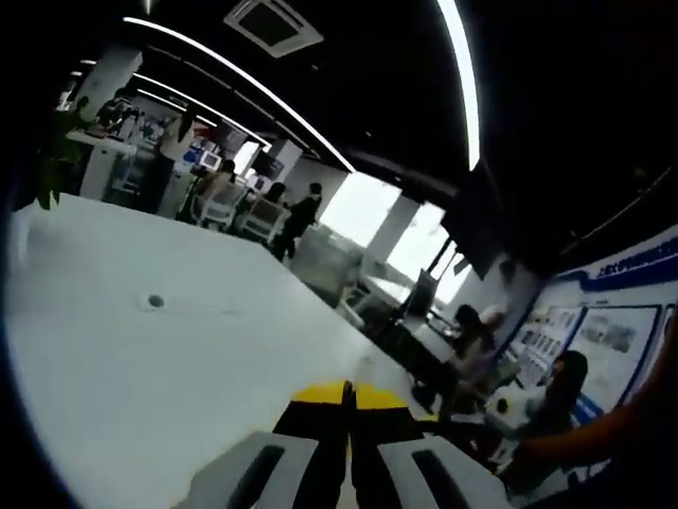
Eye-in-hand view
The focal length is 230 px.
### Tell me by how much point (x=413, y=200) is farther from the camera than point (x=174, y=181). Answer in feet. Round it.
10

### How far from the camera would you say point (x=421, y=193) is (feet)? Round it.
15

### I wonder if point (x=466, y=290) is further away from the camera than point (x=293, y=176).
No

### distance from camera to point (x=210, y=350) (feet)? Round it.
1

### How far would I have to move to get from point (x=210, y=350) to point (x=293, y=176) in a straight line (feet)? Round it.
23

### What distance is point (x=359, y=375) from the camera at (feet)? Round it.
2

